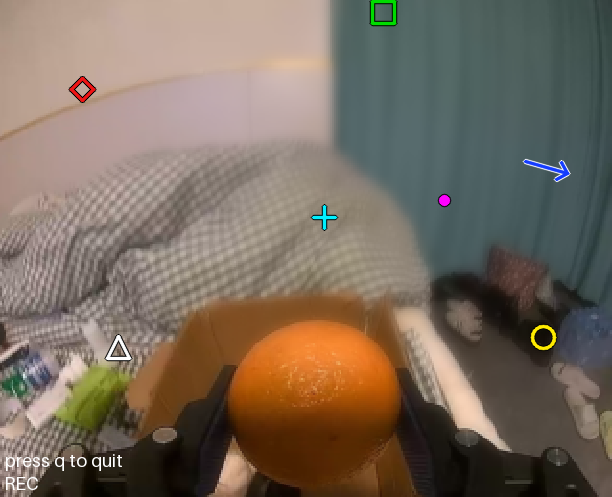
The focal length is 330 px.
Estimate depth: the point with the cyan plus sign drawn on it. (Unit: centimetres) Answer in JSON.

{"value_cm": 58.2}

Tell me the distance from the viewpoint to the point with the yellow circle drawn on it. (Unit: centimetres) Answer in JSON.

{"value_cm": 124.4}

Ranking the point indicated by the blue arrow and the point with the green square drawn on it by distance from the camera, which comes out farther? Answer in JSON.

{"value": "point indicated by the blue arrow"}

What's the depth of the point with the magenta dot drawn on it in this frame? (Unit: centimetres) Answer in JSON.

{"value_cm": 154.4}

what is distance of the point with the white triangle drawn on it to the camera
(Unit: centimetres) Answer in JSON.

{"value_cm": 56.6}

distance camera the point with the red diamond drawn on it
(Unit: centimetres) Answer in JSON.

{"value_cm": 111.7}

